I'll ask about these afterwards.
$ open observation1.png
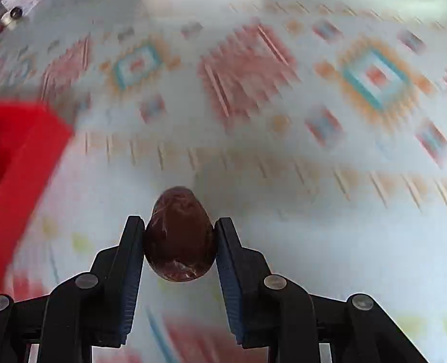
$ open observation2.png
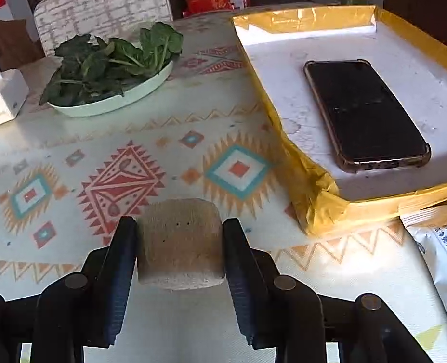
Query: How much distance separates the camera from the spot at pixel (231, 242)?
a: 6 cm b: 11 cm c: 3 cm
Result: b
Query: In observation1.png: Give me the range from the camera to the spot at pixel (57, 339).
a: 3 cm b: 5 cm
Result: b
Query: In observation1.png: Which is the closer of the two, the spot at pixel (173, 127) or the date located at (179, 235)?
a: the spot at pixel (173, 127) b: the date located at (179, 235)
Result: b
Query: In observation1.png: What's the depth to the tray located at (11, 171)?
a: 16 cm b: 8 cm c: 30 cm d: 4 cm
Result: a
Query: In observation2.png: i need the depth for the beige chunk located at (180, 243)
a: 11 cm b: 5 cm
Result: a
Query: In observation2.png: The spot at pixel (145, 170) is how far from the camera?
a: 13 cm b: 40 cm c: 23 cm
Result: c
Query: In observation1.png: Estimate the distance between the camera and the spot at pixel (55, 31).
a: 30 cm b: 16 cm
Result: a
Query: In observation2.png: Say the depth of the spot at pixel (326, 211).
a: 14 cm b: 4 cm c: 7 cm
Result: a
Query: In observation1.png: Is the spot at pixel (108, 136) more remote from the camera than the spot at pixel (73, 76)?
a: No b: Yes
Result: a
